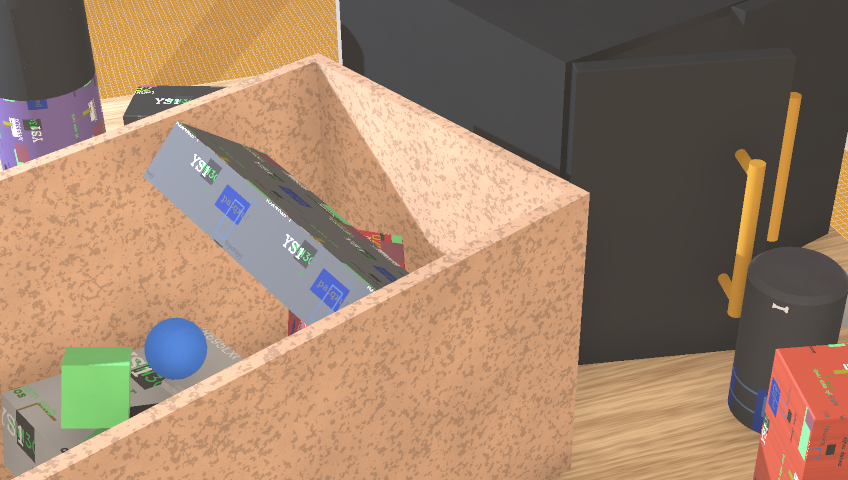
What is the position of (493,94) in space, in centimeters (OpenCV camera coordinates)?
(5.0, -10.4, 92.0)

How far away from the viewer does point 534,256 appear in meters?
0.746

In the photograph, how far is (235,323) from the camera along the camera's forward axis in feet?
3.159

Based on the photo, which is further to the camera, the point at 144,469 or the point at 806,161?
the point at 806,161

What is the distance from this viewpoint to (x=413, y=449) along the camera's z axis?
0.744 metres

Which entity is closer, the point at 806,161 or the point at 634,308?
the point at 634,308

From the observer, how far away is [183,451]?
61.6cm

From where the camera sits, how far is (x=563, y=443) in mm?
859

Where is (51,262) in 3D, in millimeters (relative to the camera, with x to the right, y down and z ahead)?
(-239, 14, 828)

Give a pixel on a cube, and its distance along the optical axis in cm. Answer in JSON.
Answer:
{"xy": [95, 387], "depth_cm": 75.8}

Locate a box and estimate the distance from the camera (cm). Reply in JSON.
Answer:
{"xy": [270, 223], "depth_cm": 75.2}

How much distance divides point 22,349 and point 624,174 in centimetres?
41.7

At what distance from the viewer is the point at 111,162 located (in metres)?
0.827

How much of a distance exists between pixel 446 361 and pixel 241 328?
28.2cm

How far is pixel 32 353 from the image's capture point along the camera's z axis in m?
0.847

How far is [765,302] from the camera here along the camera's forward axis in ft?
2.778

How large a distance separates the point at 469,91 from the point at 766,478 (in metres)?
0.374

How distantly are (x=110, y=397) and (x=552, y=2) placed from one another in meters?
0.415

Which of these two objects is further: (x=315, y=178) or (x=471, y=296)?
(x=315, y=178)
